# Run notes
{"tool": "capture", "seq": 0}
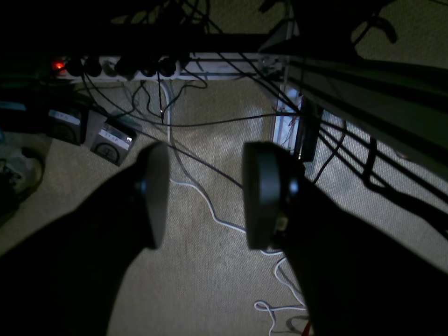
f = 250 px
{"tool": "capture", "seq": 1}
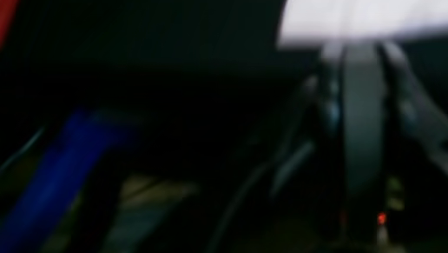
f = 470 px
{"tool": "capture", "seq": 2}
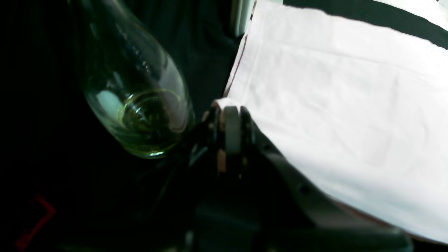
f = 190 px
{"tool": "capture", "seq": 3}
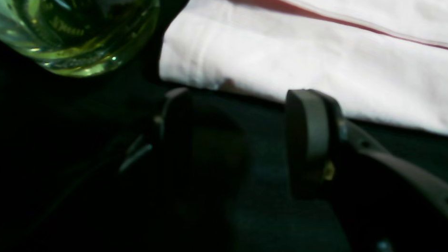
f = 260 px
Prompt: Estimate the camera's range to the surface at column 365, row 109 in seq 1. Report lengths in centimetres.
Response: Close to 9.6 cm.

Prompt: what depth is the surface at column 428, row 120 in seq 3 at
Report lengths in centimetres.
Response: It's roughly 12.6 cm from the lens.

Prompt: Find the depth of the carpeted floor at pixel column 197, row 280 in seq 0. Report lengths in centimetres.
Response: Roughly 85.1 cm.

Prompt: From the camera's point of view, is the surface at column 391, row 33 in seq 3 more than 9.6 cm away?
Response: yes

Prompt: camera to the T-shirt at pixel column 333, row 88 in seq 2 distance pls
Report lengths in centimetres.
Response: It's about 29.0 cm away.

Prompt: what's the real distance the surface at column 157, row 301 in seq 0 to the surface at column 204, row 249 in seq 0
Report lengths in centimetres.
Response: roughly 31.1 cm

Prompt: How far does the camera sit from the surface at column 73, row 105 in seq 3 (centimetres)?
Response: Depth: 17.7 cm.

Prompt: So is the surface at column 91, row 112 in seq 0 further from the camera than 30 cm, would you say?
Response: yes

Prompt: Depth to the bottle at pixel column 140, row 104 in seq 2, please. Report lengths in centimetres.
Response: It's about 22.4 cm away.

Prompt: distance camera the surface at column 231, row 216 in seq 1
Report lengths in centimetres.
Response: 7.3 cm.

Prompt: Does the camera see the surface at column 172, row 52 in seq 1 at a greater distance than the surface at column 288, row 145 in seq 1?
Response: yes

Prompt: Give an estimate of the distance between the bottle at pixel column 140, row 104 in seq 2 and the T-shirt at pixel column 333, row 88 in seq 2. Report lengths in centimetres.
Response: Somewhere around 27.4 cm.

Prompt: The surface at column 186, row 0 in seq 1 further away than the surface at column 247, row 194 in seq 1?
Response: yes

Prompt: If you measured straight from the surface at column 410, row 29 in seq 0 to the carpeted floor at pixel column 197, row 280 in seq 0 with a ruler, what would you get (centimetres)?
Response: It comes to 91.9 cm.

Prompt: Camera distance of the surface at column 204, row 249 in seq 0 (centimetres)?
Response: Its depth is about 79.8 cm.

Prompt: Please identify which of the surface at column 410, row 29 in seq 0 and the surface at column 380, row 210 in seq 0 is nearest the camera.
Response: The surface at column 410, row 29 in seq 0 is in front.

